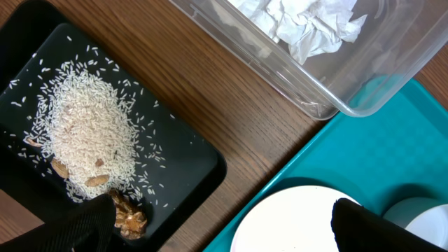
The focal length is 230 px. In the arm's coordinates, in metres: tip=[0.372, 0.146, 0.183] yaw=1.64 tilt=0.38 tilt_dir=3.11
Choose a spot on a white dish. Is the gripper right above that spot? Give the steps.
White dish: at (285, 226)
Spot straight below the gripper: (218, 141)
Offset right in the picture ~ 0.088 m
Offset up in the picture ~ -0.109 m
Picture right, in the arm's axes = (cos(yaw), sin(yaw)) = (cos(1.64), sin(1.64)) = (-0.069, 0.998)
Picture up, in the arm's axes = (-sin(yaw), cos(yaw)) = (-0.998, -0.069)
Move = offset right * picture right + offset up * picture up = 0.088 * (-0.069, 0.998) + (-0.109) * (-0.998, -0.069) = (0.103, 0.095) m
Goal = tip + move = (0.372, 0.146) + (0.103, 0.095) = (0.475, 0.241) m
Distance to move = sqrt(0.103**2 + 0.095**2) = 0.140 m
Lined up (within 0.02 m)? 0.140 >= 0.02, so no
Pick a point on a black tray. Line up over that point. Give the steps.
Black tray: at (36, 30)
Spot straight below the gripper: (218, 141)
Offset right in the picture ~ -0.204 m
Offset up in the picture ~ 0.125 m
Picture right, in the arm's axes = (cos(yaw), sin(yaw)) = (cos(1.64), sin(1.64)) = (-0.069, 0.998)
Picture up, in the arm's axes = (-sin(yaw), cos(yaw)) = (-0.998, -0.069)
Move = offset right * picture right + offset up * picture up = -0.204 * (-0.069, 0.998) + 0.125 * (-0.998, -0.069) = (-0.111, -0.212) m
Goal = tip + move = (0.372, 0.146) + (-0.111, -0.212) = (0.261, -0.066) m
Distance to move = sqrt((-0.111)**2 + (-0.212)**2) = 0.239 m
Lined up to begin with (within 0.02 m)? 0.239 >= 0.02, so no
